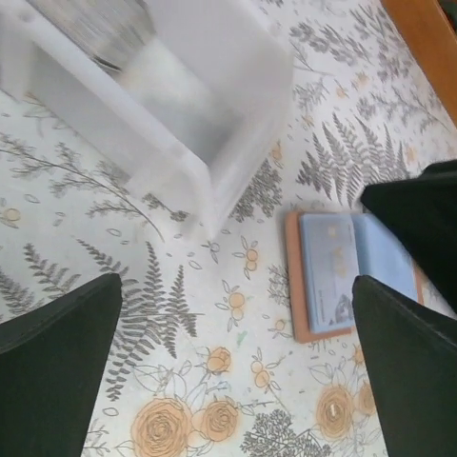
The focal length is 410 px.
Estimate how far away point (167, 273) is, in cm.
27.6
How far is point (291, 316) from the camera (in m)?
0.323
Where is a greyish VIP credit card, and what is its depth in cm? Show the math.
Pixel: (327, 228)
Edges: (326, 214), (336, 329)
Size in the image = √((336 − 326)² + (329 − 214)²) = 115 px
Actual size ≈ 9.4 cm
Distance from the camera = focal length × actual size / size in the image = 410 × 9.4 / 115 = 33.5 cm
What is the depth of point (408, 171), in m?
0.434
